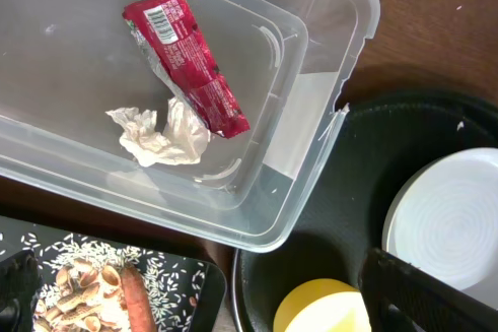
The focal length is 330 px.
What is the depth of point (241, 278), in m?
0.332
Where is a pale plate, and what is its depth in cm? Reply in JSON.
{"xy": [455, 224], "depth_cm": 35.3}
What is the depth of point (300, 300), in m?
0.317
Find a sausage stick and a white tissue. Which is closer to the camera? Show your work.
Sausage stick: at (135, 302), depth ≈ 30.2 cm
White tissue: at (156, 149), depth ≈ 27.1 cm
Compare the depths: 27.1 < 30.2
Closer: white tissue
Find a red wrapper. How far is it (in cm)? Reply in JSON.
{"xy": [185, 63], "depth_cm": 26.7}
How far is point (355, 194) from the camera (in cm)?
33.7
